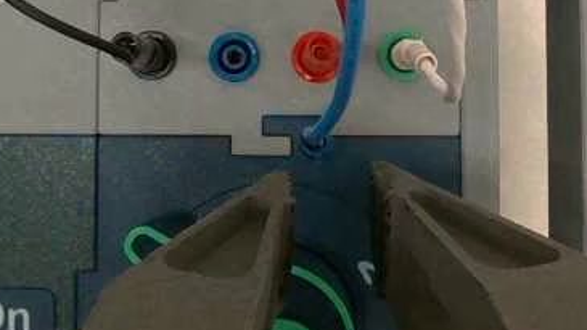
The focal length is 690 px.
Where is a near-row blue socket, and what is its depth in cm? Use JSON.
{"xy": [233, 55], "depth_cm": 18.8}
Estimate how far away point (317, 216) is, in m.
0.185
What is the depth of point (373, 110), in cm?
18.7
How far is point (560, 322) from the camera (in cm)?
7.5
